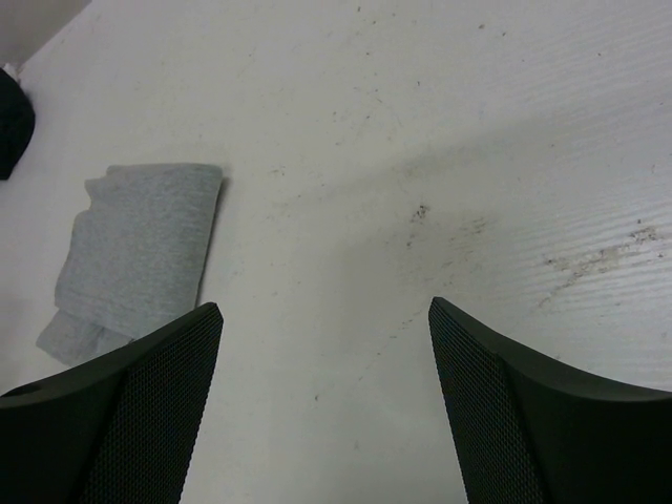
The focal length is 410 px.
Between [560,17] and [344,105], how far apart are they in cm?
12.6

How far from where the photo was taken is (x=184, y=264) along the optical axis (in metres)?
0.293

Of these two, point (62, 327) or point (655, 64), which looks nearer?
point (655, 64)

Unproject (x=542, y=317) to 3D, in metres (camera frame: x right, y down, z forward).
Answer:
(0.089, 0.027, 0.178)

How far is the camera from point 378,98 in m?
0.254

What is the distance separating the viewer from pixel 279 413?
0.789 ft

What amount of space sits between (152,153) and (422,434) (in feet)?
1.104

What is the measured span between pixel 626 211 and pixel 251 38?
0.304 m

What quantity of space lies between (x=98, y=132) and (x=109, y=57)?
0.105 metres

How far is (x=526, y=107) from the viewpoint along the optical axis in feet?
0.663

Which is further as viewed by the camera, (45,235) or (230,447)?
(45,235)

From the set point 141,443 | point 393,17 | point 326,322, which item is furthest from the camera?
point 393,17

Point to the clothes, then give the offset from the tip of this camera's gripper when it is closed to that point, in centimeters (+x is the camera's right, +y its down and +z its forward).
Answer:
(142, 257), offset (-14.4, -1.8, 16.3)

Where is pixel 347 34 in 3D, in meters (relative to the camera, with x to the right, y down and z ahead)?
(0.006, -0.152, 0.282)

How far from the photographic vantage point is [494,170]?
204mm

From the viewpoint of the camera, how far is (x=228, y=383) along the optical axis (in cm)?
26.7

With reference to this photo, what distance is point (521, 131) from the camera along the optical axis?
201mm

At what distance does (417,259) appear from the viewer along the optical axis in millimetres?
215
